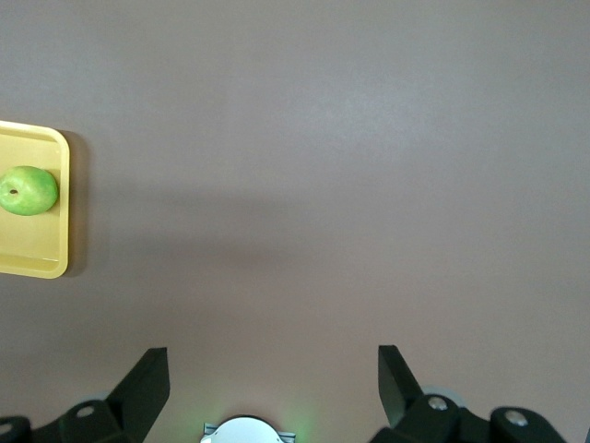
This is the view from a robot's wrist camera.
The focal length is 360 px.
**Report the depth value at pixel (73,300).**
The camera is 669 mm from pixel (73,300).

**Report the depth value at pixel (508,420).**
The camera is 94 mm from pixel (508,420).

**Report the depth value at pixel (369,317).**
The camera is 665 mm from pixel (369,317).

**Report the depth value at pixel (109,106).**
The camera is 598 mm from pixel (109,106).

**Report the depth value at pixel (44,352).**
The camera is 692 mm from pixel (44,352).

**Report the depth value at pixel (392,366).**
The camera is 128 mm from pixel (392,366).

**Give the depth of pixel (516,130) relative to the camera.**
Its depth is about 594 mm.

